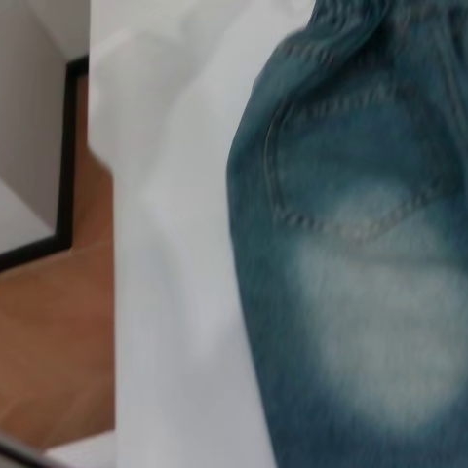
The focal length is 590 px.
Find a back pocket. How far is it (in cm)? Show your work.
Pixel: (353, 161)
Opposite edges: (270, 196), (432, 129)
Size in pixels = √((432 − 270)² + (196 − 129)²) = 175 px
Real size ≈ 11.3 cm
Depth = focal length × real size ÷ size in pixels = 590 × 11.3 ÷ 175 = 38.1 cm
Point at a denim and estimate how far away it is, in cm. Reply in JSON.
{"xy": [381, 171], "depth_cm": 38.8}
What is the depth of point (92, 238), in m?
1.524
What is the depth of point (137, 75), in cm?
56.1
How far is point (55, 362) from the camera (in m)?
1.334
